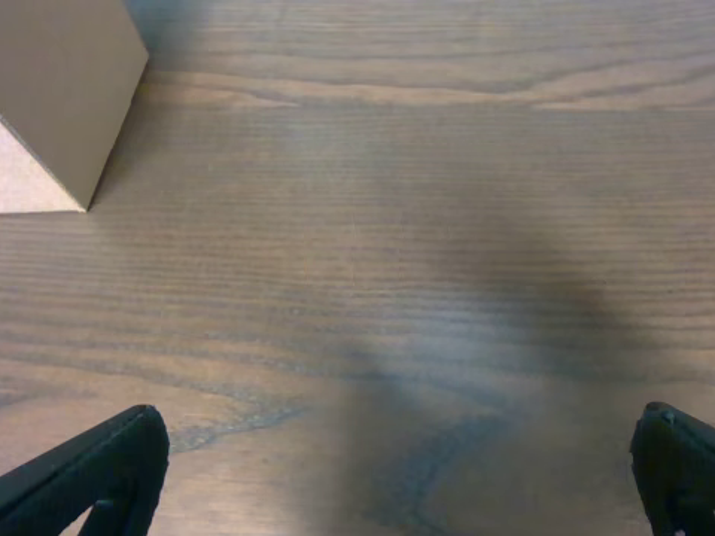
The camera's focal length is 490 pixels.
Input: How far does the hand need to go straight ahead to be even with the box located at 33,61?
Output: ~0.158 meters
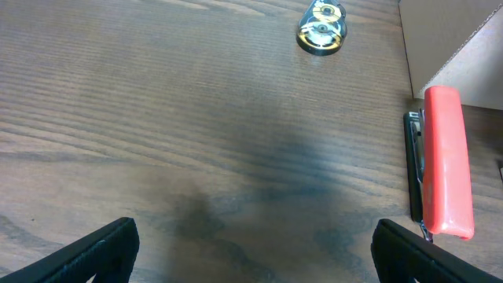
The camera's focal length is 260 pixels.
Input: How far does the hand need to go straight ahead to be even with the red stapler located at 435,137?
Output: ~0.078 meters
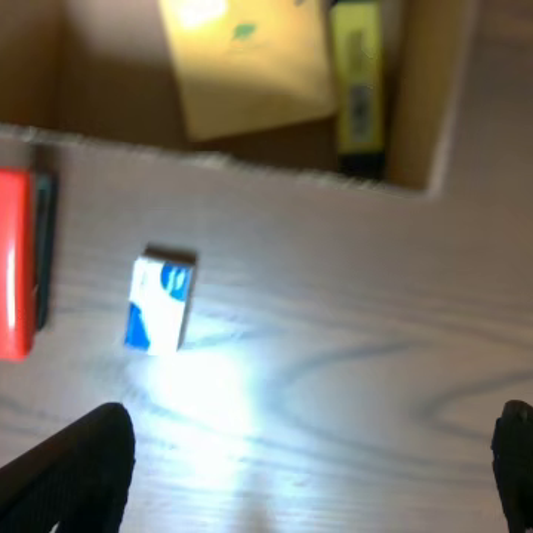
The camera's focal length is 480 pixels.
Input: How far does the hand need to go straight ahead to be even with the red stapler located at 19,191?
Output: ~0.150 meters
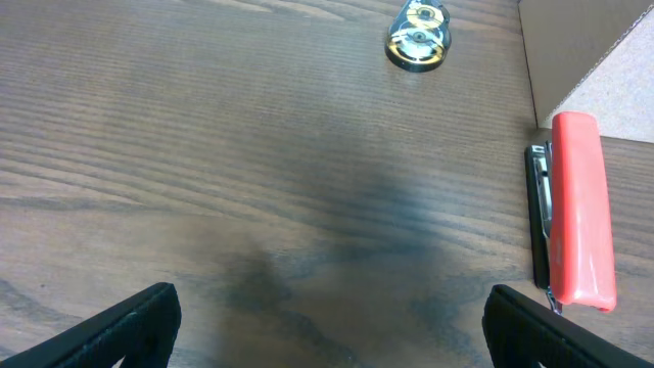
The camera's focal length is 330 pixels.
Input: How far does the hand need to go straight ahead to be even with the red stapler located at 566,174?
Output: ~0.080 meters
